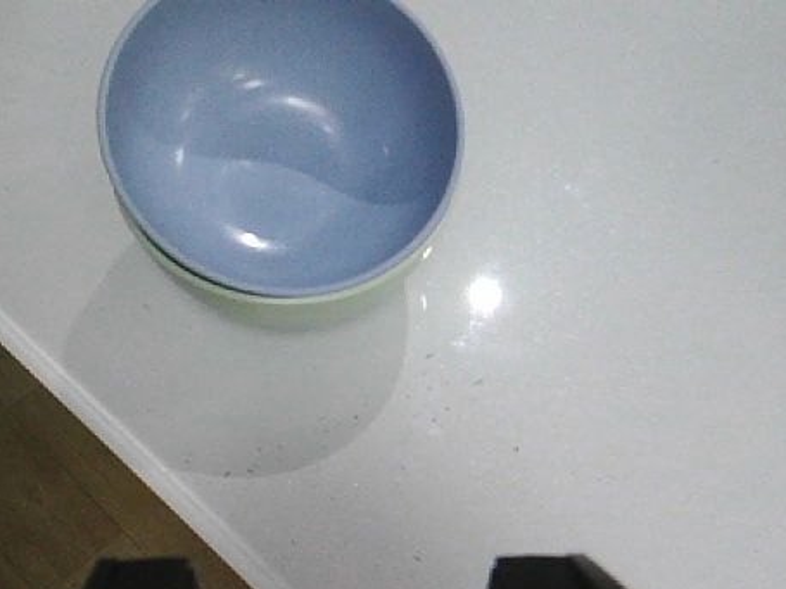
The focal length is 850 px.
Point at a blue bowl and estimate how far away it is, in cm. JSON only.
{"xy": [282, 133], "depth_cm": 37.4}
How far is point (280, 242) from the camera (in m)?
0.365
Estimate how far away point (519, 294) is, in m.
0.374
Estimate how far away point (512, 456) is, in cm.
34.2
